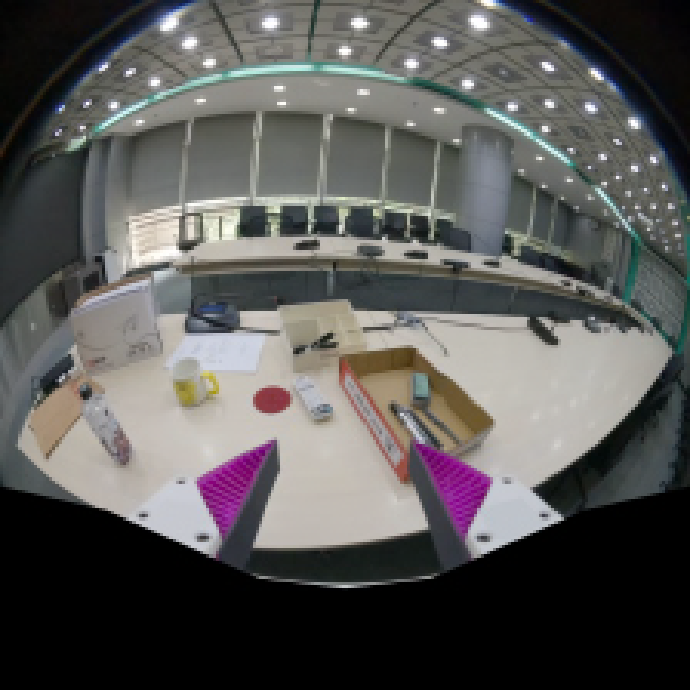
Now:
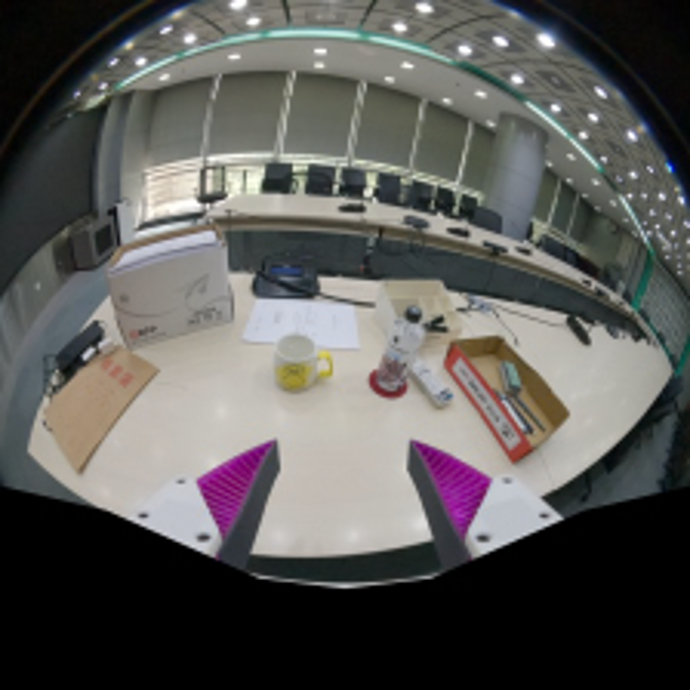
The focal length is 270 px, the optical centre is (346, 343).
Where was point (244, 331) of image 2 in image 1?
[168, 360]
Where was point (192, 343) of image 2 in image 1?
[130, 371]
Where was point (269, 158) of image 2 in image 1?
[244, 202]
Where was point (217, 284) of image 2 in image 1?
[144, 323]
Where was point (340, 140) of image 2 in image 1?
[310, 177]
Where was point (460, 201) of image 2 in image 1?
[435, 226]
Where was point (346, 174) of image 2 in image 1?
[318, 212]
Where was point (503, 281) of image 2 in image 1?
[474, 298]
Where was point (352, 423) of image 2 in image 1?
[227, 433]
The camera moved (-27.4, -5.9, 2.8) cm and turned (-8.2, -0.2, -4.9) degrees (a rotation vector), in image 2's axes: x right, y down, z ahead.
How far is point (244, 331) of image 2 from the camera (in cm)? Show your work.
Match in image 1: (168, 360)
Lens distortion: too large to triangulate
Estimated depth: about 65.6 cm
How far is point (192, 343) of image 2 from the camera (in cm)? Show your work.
Match in image 1: (130, 371)
Lens distortion: too large to triangulate
Estimated depth: about 59.0 cm
